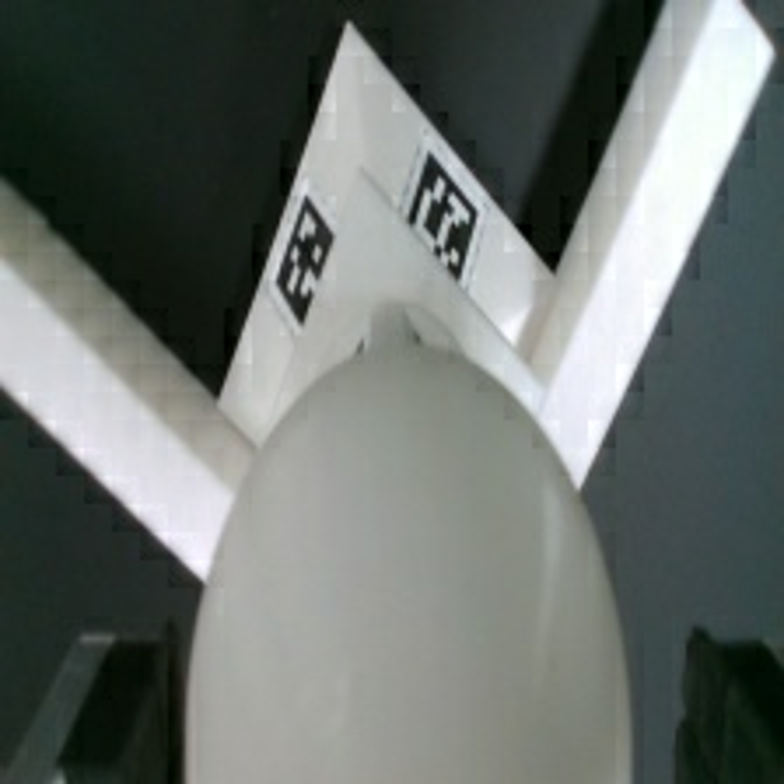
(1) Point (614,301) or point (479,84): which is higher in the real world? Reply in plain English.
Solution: Point (614,301) is higher.
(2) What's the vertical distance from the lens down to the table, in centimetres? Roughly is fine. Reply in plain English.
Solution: It's 19 centimetres up.
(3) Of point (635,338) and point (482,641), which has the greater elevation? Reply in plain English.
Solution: It's point (482,641).
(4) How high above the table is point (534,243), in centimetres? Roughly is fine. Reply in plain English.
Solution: Its height is 0 centimetres.
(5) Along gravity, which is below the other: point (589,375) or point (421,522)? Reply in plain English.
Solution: Point (589,375) is lower.
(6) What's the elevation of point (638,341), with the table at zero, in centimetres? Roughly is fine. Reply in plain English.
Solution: Its height is 3 centimetres.
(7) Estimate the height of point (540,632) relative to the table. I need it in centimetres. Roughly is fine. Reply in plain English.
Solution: It's 13 centimetres up.
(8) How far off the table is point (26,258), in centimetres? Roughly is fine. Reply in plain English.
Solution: It's 2 centimetres up.
